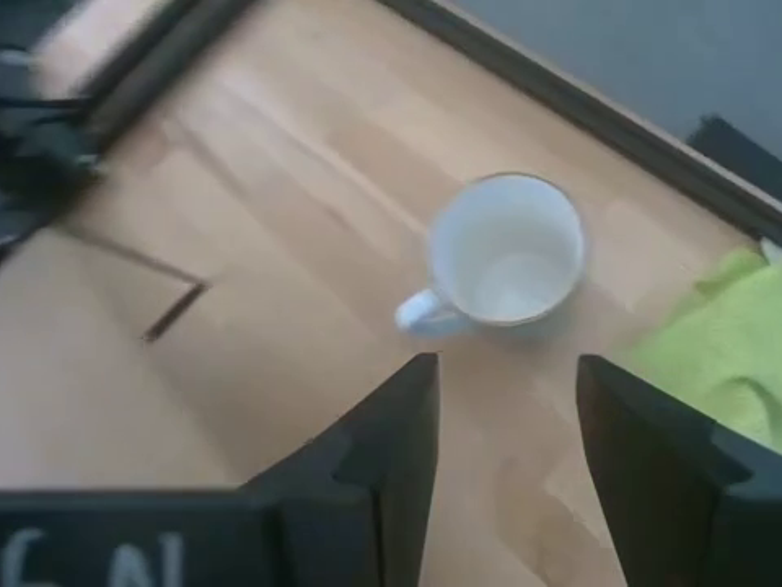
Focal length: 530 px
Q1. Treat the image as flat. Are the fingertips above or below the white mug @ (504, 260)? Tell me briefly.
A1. The fingertips appear below the white mug @ (504, 260) in the image.

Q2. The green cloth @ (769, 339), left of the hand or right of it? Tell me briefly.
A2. The green cloth @ (769, 339) is positioned to the gripper's right.

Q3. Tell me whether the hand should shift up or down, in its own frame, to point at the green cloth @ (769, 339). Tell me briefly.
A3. It's down.

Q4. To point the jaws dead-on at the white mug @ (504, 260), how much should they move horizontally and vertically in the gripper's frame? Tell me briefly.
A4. Go 9 mm right and 34 mm down.

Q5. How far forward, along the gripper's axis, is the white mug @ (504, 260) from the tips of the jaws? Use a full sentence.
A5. The white mug @ (504, 260) lies ahead of the gripper tips, along the gripper axis, by 197 mm.

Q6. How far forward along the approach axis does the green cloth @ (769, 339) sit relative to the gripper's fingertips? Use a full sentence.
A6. Projected onto the approach axis, the distance from the fingertips to the green cloth @ (769, 339) comes to 203 mm.

